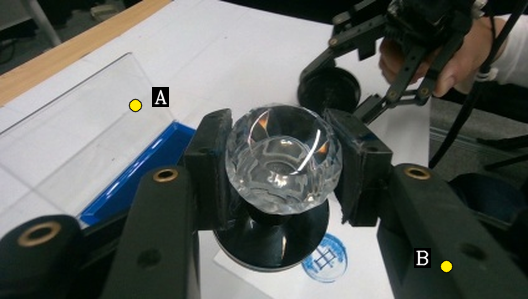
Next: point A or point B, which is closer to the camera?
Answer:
Point B
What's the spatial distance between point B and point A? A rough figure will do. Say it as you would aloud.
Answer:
Two hundred eighty-seven millimetres
